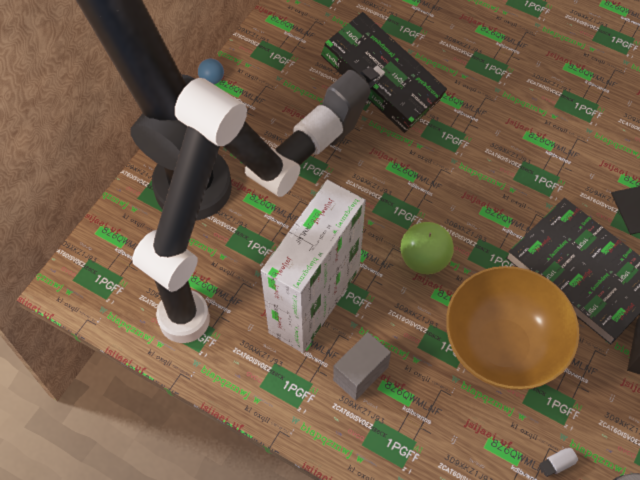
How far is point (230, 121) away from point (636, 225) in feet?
2.294

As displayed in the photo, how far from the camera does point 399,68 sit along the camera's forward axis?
1.405 m

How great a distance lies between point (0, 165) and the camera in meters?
1.335

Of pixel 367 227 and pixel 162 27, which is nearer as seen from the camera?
pixel 367 227

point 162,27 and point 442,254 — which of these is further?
point 162,27

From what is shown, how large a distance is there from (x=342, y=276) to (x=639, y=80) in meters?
0.645

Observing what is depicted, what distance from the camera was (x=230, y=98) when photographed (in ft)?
3.310

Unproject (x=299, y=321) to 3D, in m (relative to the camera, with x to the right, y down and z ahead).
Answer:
(-0.027, 0.107, 1.193)

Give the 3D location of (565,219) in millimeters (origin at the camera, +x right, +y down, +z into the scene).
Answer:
(369, -31, 1368)

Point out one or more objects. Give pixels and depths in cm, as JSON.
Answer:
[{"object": "box", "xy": [313, 265], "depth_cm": 112.8}]

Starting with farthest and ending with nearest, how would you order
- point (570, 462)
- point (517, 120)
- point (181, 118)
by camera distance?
1. point (517, 120)
2. point (570, 462)
3. point (181, 118)

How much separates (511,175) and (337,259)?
0.386 metres

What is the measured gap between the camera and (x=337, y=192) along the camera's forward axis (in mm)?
1179

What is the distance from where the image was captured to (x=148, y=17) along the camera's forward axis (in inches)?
44.02

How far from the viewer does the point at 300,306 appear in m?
1.148

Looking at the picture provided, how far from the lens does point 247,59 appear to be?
1.541m

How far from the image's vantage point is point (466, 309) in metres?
1.296

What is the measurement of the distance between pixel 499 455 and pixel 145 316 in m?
0.534
